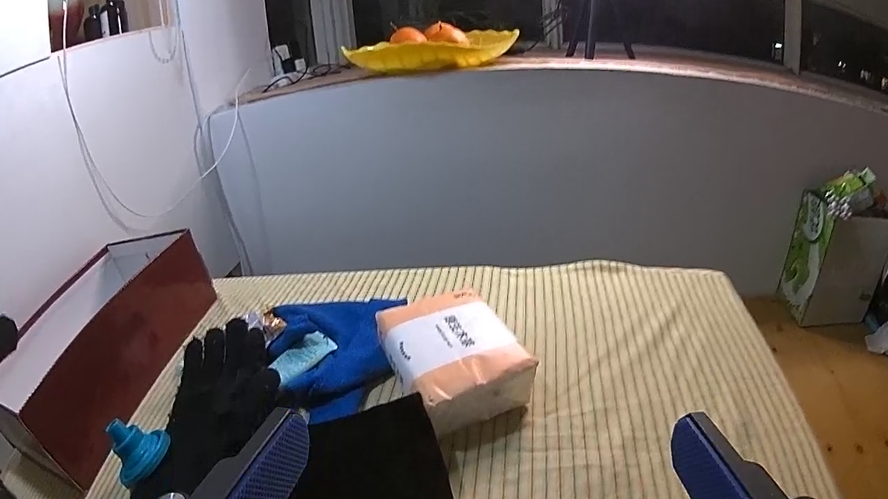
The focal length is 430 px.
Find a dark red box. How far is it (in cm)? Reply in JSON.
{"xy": [130, 280], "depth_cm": 32.5}
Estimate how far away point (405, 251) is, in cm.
78.8
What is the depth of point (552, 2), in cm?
113.5
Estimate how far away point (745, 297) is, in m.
0.795
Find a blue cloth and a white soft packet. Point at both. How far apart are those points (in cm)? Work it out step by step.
Blue cloth: at (332, 391), depth ≈ 31.5 cm
White soft packet: at (452, 353), depth ≈ 29.8 cm
Difference in the image plane ≈ 10.3 cm
Depth difference = 31.5 - 29.8 = 1.7 cm
Total distance = √(difference in the image plane² + depth difference²) = √(10.3² + 1.7²) = 10.4 cm
